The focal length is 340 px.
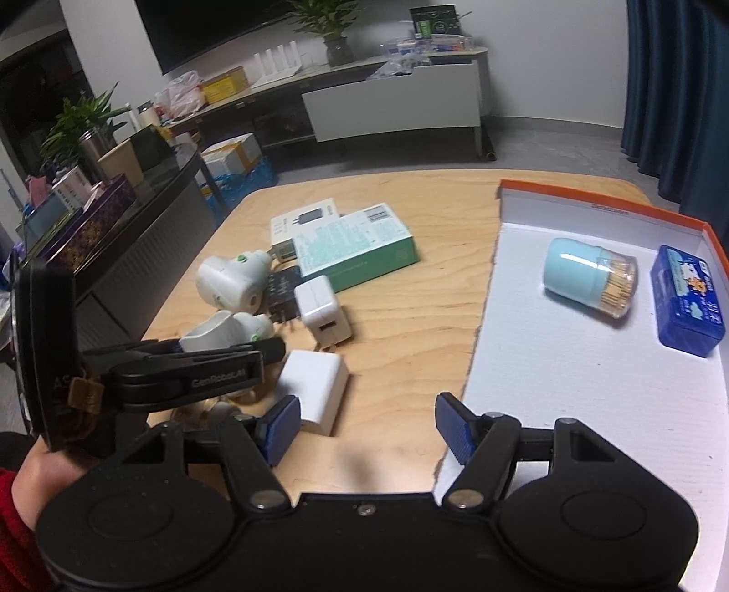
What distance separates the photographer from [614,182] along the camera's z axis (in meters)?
0.335

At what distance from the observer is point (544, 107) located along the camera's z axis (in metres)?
1.224

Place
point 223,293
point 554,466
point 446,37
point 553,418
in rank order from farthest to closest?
point 446,37
point 223,293
point 553,418
point 554,466

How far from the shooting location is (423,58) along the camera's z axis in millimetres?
893

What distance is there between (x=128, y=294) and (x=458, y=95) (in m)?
1.092

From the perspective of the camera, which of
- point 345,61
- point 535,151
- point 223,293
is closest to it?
point 223,293

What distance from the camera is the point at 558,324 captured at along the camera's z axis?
0.745ft

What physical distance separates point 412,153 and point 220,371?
1.394 m

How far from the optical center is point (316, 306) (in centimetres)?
23.6

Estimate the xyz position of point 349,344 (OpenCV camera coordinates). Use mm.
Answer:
(-15, 18, 262)

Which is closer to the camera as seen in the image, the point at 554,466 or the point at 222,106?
the point at 554,466

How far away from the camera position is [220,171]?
44.57 inches

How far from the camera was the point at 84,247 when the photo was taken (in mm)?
389

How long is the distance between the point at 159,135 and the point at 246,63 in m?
1.016

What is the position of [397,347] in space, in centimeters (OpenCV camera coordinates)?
(2.1, 2.0, 25.1)

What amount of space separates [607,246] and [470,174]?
0.200 meters

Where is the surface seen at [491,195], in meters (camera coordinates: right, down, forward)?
(0.142, -0.144, 0.355)

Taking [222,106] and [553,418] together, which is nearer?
[553,418]

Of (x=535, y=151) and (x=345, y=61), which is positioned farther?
(x=535, y=151)

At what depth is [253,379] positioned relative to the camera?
17.9cm

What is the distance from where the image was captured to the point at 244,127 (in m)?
1.249

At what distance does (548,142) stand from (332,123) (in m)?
0.963

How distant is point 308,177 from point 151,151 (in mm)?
812
